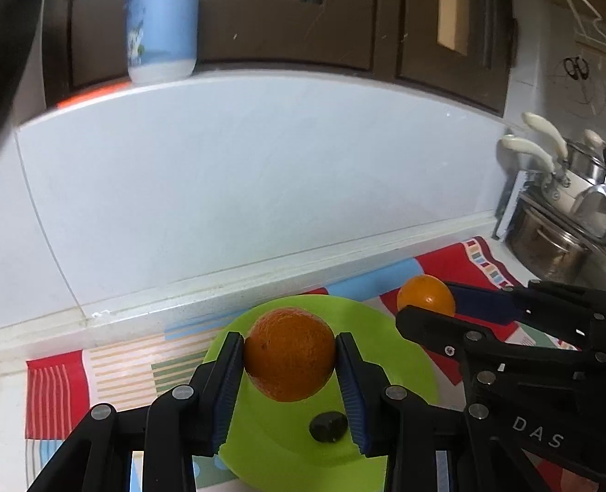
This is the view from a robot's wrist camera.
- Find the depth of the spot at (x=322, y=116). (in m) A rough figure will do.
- It's roughly 0.24 m from the lens.
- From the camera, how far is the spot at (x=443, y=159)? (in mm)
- Looks like 343 mm.
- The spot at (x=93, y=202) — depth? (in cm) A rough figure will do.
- It's about 18 cm away.
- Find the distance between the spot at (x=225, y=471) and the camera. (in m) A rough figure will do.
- The camera is 0.16 m from the spot at (x=225, y=471).
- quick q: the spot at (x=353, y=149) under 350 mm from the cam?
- yep
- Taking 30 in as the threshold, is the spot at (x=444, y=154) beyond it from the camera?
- nope
